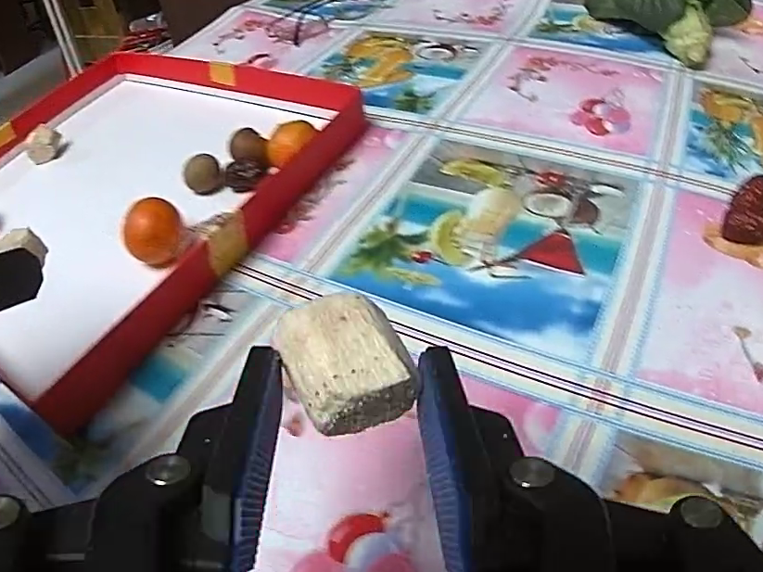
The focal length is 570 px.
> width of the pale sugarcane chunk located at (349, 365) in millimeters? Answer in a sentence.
The pale sugarcane chunk located at (349, 365) is approximately 23 millimeters in width.
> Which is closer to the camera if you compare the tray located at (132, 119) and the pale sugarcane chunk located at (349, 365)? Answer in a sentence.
Between the tray located at (132, 119) and the pale sugarcane chunk located at (349, 365), the one that comes first in depth is the pale sugarcane chunk.
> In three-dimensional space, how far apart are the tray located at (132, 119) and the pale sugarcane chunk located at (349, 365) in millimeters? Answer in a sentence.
A straight line from the tray located at (132, 119) to the pale sugarcane chunk located at (349, 365) would be 362 millimeters long.
